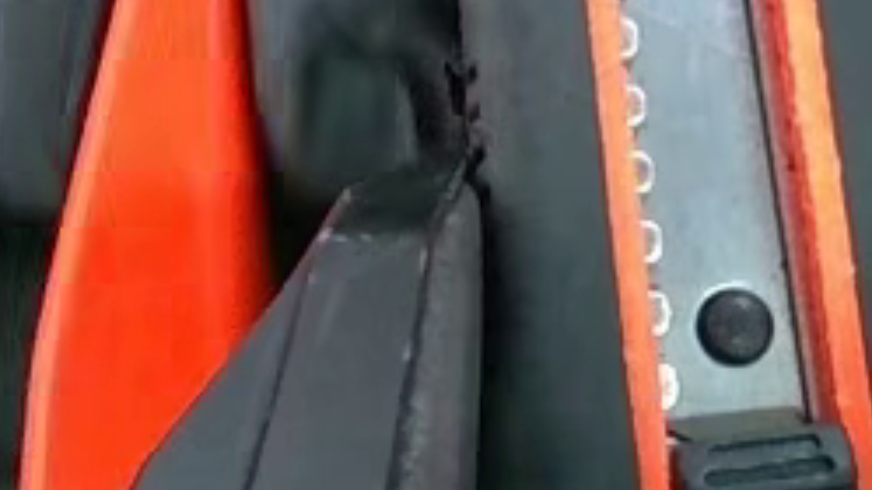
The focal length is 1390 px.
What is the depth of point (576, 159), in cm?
8.7
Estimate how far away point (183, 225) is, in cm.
10.1
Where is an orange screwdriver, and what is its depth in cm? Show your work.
Pixel: (166, 274)
Edges: (69, 201), (264, 243)
Span in pixels = √((264 − 69)² + (243 − 201)²) = 199 px
Actual span ≈ 1.4 cm
Depth = focal length × actual span / span in pixels = 1390 × 1.4 / 199 = 9.8 cm
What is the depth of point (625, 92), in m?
0.09
